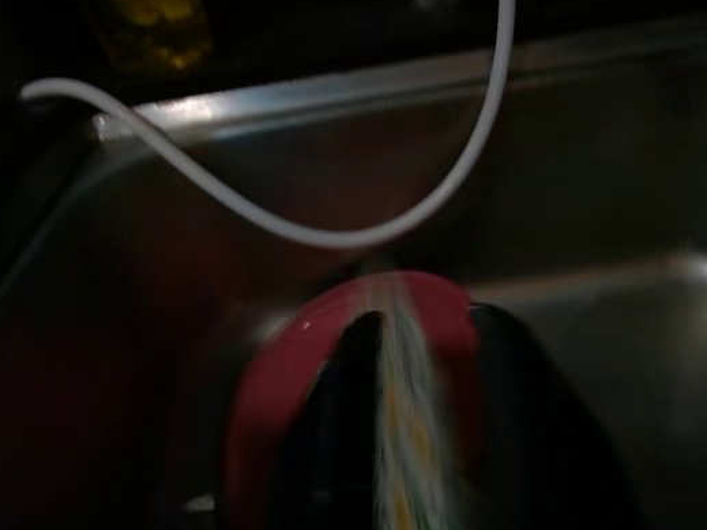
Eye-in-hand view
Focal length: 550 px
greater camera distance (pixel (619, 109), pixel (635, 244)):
pixel (635, 244)
